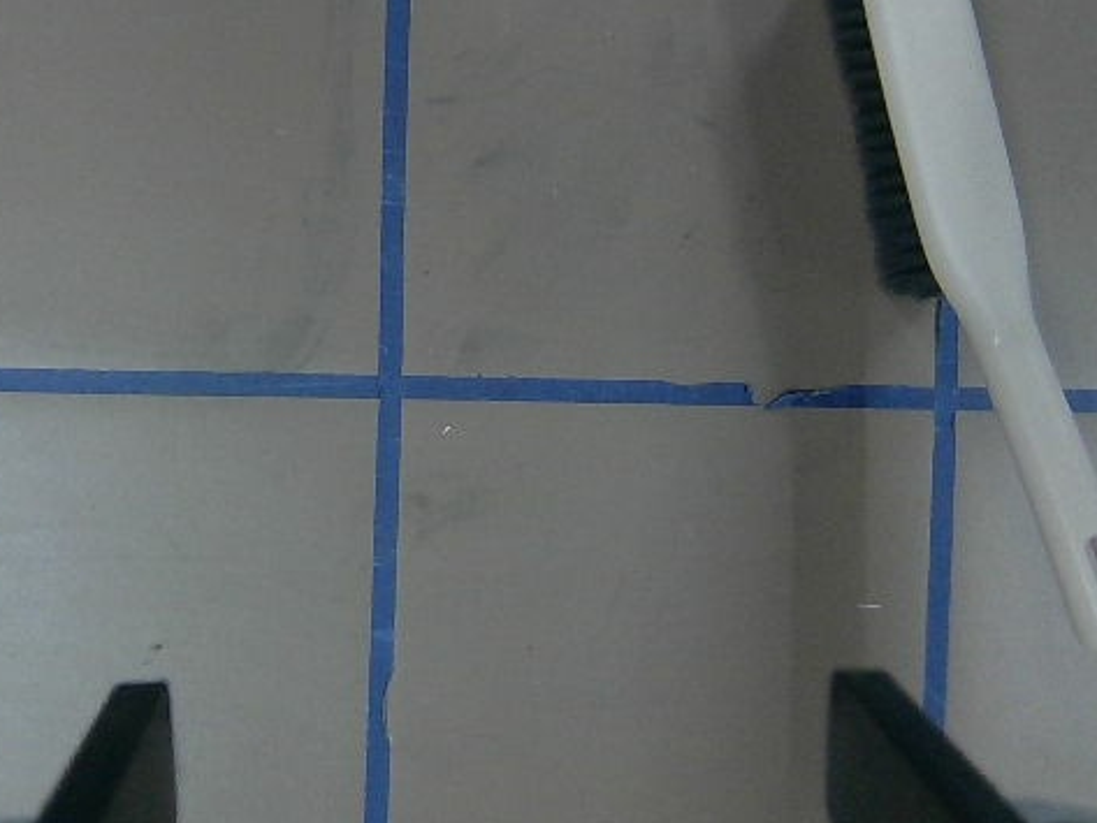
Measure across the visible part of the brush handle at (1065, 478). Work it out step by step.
True size: about 2.4 cm
Opposite edges: (1028, 492), (1093, 468)
Size in the image = sqrt((1093 - 1028)^2 + (492 - 468)^2) = 69 px
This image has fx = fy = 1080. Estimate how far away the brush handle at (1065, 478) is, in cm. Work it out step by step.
Depth = focal length * true size / size in the image = 1080 * 2.4 / 69 = 37.6 cm
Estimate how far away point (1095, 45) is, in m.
0.455
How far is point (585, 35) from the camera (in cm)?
44.4
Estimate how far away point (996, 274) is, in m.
0.400
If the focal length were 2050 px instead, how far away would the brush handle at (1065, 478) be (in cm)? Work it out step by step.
Depth = focal length * true size / size in the image = 2050 * 2.4 / 69 = 71.3 cm
